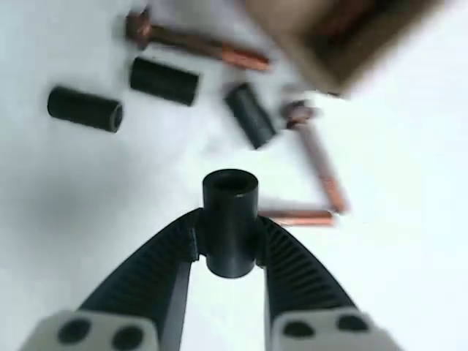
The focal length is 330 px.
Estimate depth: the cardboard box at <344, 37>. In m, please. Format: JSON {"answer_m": 0.161}
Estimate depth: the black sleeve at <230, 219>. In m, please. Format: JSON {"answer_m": 0.120}
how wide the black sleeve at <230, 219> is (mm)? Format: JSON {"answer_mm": 24}
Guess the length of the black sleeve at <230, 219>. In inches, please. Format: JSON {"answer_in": 1.7}
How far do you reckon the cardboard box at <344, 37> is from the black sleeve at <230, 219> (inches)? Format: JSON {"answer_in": 4.2}
